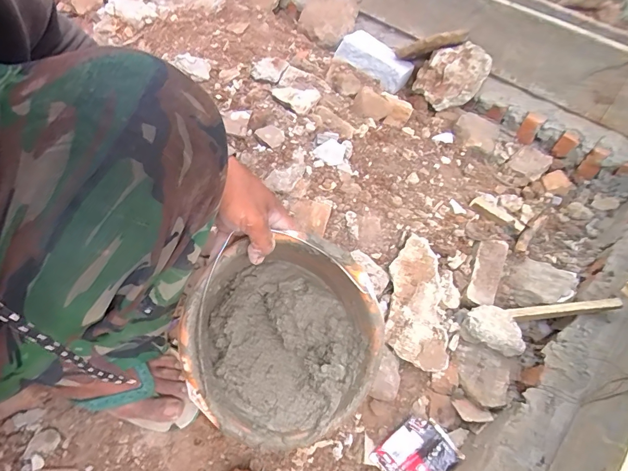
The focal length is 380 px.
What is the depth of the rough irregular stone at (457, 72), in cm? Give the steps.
Edges: (479, 46), (429, 104)
True size ≈ 20.2 cm
Apparent size = √((479 − 429)² + (104 − 46)²) = 77 px
Depth = focal length × true size / apparent size = 380 × 20.2 / 77 = 99.7 cm
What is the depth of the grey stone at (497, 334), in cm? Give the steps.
Edges: (461, 323), (525, 348)
True size ≈ 11.8 cm
Apparent size = √((525 − 461)² + (348 − 323)²) = 69 px
Depth = focal length × true size / apparent size = 380 × 11.8 / 69 = 65.0 cm
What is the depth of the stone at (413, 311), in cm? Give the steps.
Edges: (412, 234), (431, 372)
True size ≈ 24.3 cm
Apparent size = √((431 − 412)² + (372 − 234)²) = 139 px
Depth = focal length × true size / apparent size = 380 × 24.3 / 139 = 66.4 cm
